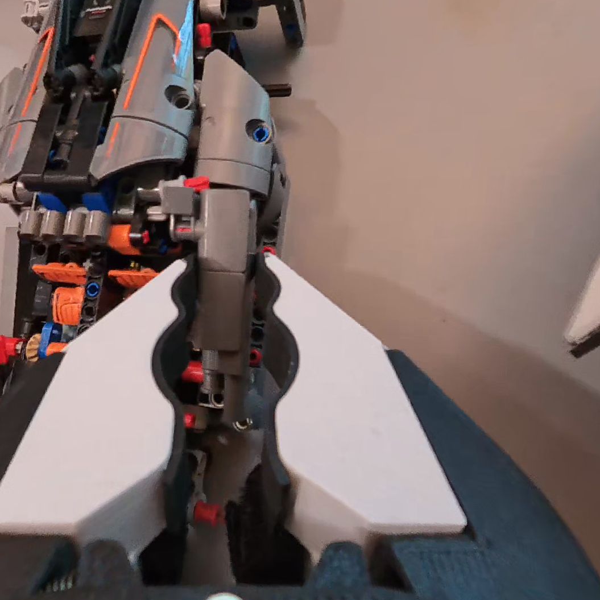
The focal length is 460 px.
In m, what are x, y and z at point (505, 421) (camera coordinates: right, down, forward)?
(0.067, 0.041, 0.167)

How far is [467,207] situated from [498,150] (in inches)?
0.94

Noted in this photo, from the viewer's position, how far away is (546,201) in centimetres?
17.8

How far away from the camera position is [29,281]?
0.528 ft

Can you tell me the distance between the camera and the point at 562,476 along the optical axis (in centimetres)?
16.2

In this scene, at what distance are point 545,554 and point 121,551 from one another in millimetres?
55

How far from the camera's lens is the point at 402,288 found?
0.178m

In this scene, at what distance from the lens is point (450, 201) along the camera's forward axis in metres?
0.182

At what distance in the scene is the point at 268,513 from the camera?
16.3 centimetres

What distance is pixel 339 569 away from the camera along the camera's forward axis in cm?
5.8

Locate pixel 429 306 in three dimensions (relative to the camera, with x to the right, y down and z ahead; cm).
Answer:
(4.5, 0.2, 17.6)

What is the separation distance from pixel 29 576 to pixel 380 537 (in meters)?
0.046

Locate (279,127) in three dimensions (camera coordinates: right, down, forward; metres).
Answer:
(-0.011, -0.073, 0.196)

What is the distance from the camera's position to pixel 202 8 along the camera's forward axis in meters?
0.160

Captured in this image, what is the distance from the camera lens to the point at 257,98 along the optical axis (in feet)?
0.489
